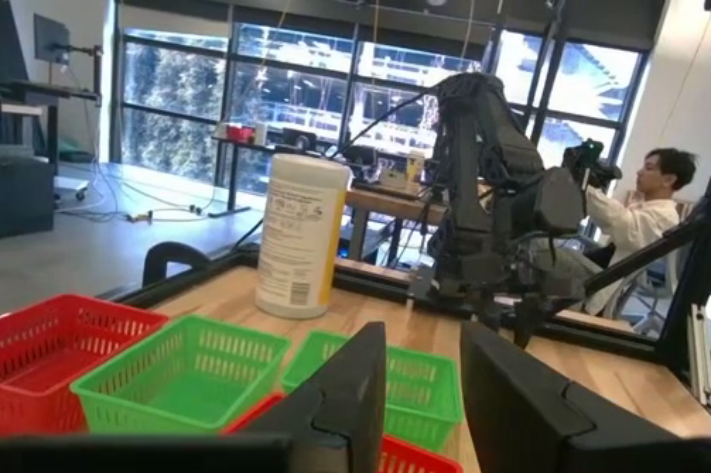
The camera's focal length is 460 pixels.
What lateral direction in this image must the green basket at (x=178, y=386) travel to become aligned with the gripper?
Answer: right
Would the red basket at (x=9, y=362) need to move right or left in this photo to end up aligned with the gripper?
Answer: right
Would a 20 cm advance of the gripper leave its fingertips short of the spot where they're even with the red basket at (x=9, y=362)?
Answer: Yes
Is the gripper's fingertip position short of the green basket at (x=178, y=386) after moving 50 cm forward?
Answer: No
